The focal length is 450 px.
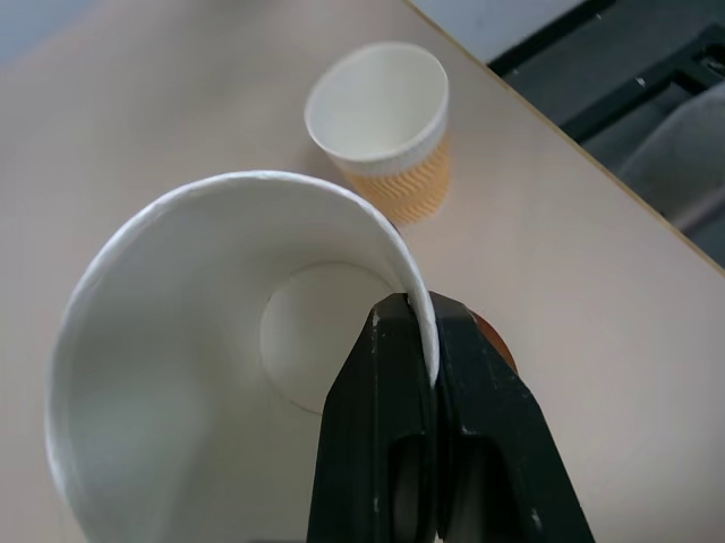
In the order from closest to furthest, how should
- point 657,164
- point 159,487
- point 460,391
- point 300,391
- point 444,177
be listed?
point 460,391
point 159,487
point 300,391
point 444,177
point 657,164

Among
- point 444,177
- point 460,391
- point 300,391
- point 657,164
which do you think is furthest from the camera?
point 657,164

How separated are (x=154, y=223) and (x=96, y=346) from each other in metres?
0.03

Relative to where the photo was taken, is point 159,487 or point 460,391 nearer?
point 460,391

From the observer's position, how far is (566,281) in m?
0.24

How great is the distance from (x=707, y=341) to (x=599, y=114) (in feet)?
2.66

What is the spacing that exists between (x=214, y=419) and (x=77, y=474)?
41 millimetres

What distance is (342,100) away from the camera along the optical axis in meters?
0.24

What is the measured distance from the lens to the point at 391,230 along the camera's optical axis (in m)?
0.07

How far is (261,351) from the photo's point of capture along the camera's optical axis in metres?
0.14

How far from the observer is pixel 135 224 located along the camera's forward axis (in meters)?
0.07

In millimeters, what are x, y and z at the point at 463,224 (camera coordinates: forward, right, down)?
(272, 61, -30)

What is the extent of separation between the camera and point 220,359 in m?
0.13

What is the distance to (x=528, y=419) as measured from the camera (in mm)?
60

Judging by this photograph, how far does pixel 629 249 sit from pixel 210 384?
22.8cm

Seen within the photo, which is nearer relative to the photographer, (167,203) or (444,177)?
(167,203)

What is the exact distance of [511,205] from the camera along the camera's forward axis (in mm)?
268

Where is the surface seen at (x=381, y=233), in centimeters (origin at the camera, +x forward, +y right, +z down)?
(7.7, 0.3, -0.7)

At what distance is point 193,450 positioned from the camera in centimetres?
10.2

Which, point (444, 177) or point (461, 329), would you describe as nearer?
point (461, 329)

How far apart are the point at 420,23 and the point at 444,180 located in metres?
0.16

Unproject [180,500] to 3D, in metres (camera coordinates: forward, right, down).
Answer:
(0.090, -0.037, 0.046)

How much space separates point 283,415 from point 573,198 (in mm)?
212
